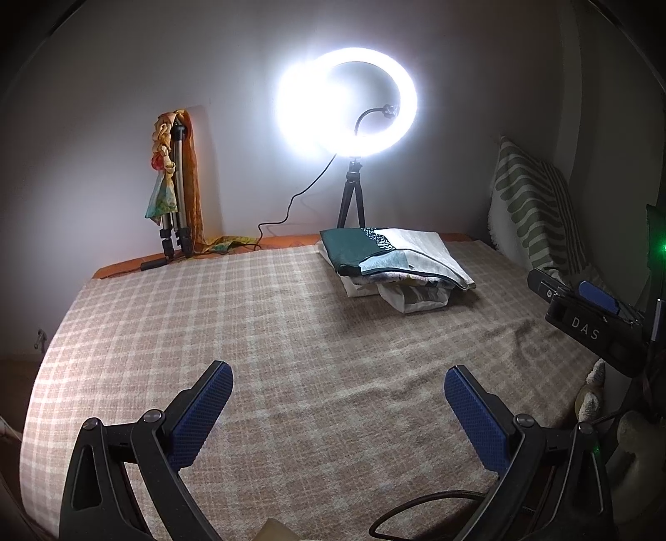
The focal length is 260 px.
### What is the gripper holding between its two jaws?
Nothing, it is empty

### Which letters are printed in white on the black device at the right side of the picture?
DAS

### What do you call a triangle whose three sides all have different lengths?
A scalene triangle

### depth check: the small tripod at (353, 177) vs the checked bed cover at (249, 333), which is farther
The small tripod.

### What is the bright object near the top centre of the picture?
A ring light

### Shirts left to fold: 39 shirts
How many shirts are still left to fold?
There are 39 shirts left to fold.

